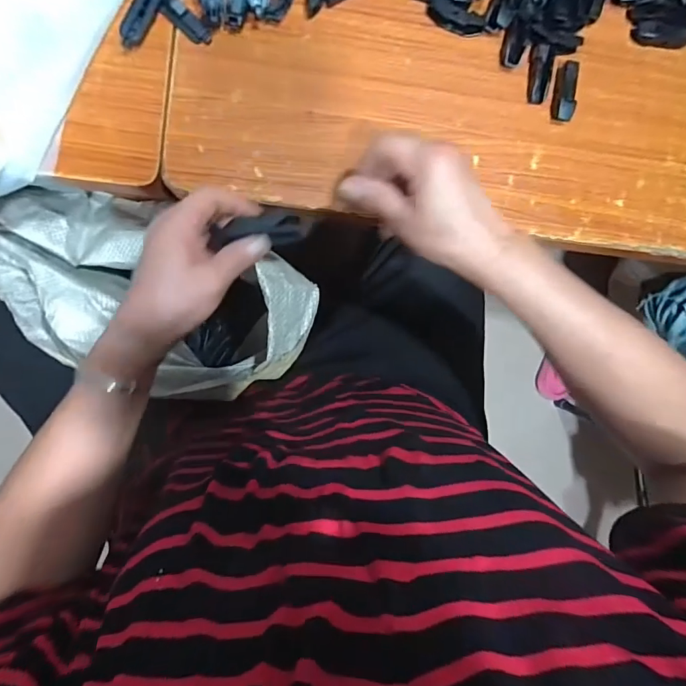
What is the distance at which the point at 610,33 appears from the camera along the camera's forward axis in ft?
1.35

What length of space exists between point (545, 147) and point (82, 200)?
52.6 cm

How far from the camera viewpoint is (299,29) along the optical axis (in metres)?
0.39

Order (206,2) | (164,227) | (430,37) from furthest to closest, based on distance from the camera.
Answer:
(430,37) → (206,2) → (164,227)

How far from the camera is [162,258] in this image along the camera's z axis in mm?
302

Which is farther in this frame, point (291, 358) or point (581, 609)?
point (291, 358)

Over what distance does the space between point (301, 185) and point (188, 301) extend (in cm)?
15.5

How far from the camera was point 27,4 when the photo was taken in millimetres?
345

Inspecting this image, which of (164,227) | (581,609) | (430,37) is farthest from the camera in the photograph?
(430,37)

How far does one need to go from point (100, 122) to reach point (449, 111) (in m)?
0.31

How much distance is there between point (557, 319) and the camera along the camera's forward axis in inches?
12.27

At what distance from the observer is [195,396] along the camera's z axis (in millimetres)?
458

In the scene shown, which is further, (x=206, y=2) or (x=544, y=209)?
(x=544, y=209)

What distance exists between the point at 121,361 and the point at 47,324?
249 millimetres

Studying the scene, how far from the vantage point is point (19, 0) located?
343 mm

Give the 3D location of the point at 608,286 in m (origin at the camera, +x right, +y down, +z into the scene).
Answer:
(0.586, -0.127, 0.984)

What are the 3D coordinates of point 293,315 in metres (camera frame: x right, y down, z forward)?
(-0.052, -0.029, 0.453)

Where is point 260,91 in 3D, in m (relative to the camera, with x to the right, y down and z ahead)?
(-0.074, -0.223, 0.384)

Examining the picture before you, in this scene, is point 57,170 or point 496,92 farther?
point 496,92

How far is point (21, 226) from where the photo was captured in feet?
1.57

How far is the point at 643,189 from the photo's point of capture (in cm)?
41.9

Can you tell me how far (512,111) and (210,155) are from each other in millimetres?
280

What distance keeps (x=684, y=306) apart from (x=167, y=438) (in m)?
0.75
